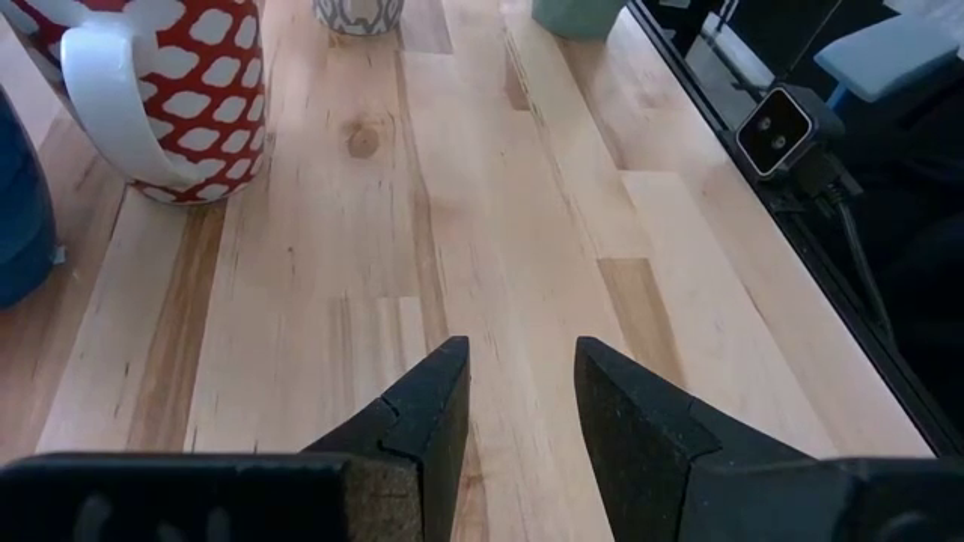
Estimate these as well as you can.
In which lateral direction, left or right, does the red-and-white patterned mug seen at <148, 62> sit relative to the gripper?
left
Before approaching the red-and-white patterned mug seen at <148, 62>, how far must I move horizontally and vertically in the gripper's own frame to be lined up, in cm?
12.3 left; 6.7 up
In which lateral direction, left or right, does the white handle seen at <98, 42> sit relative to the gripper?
left
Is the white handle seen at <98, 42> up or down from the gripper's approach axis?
up
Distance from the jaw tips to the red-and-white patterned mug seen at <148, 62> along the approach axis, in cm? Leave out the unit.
7.9
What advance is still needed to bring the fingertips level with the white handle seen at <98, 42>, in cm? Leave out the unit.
6.0
